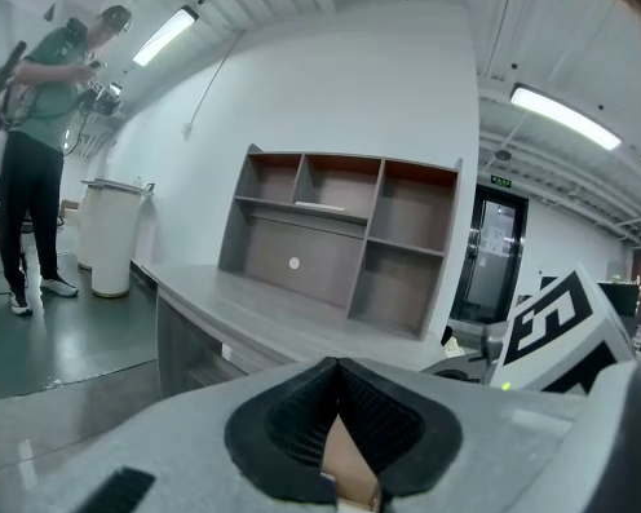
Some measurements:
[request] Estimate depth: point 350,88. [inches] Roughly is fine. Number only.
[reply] 32
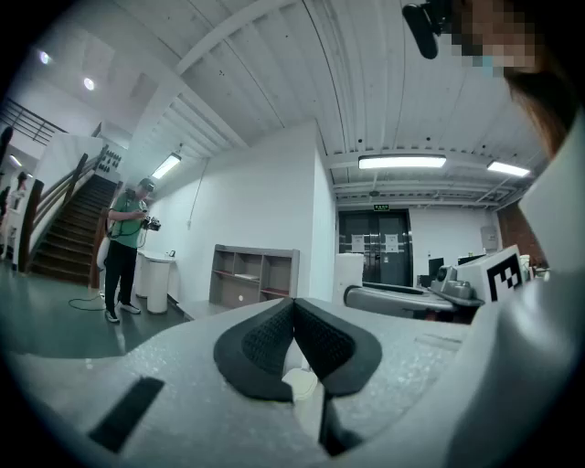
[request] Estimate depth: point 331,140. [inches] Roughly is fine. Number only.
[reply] 68
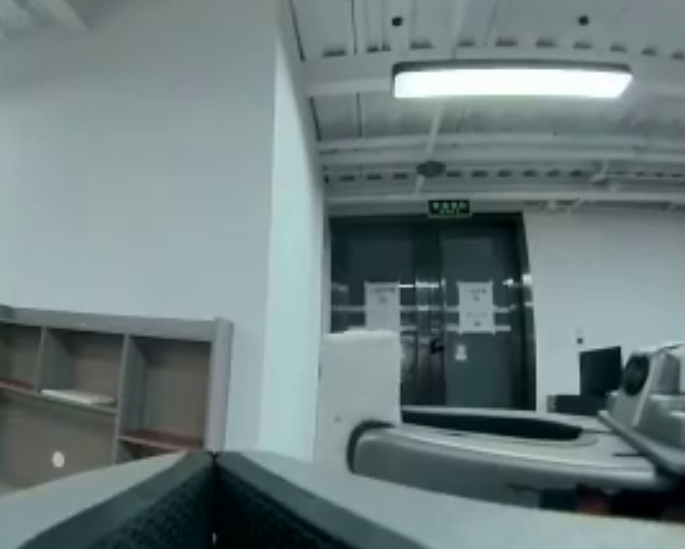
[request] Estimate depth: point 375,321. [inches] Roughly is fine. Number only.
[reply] 150
